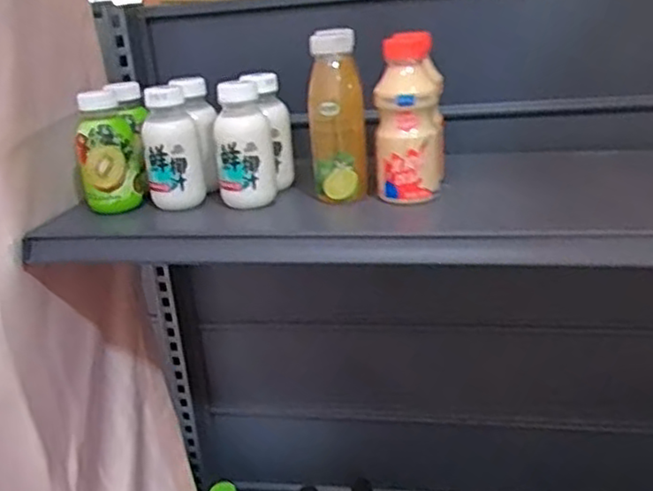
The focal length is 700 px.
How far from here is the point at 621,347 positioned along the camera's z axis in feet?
3.460

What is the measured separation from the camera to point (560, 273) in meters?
1.022

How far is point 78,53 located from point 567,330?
78.4 centimetres

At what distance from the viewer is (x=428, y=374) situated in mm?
1084

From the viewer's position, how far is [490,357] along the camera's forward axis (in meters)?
1.067

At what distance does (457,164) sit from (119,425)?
0.530m

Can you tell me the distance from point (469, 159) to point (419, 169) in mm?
149

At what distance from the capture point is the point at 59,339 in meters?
0.778

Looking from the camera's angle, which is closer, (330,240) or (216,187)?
(330,240)

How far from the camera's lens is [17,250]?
0.713 metres

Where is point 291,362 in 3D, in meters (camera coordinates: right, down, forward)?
(-0.056, 0.184, 1.104)

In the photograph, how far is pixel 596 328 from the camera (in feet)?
3.427

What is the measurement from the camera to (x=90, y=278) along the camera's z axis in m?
0.810

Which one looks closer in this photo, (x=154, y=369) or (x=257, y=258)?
(x=257, y=258)

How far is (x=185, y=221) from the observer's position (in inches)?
28.84

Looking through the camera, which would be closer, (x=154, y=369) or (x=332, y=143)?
(x=332, y=143)

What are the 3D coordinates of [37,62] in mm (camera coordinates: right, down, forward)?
(-326, -206, 789)

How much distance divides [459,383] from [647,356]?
11.13 inches

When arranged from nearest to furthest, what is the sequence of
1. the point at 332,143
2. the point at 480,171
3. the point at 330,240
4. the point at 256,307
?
1. the point at 330,240
2. the point at 332,143
3. the point at 480,171
4. the point at 256,307

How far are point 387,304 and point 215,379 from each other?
29.7cm

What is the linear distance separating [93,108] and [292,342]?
1.667 feet

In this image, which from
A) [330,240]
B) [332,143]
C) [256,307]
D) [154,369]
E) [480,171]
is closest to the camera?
[330,240]

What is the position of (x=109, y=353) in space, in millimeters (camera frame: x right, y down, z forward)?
(-274, 136, 884)
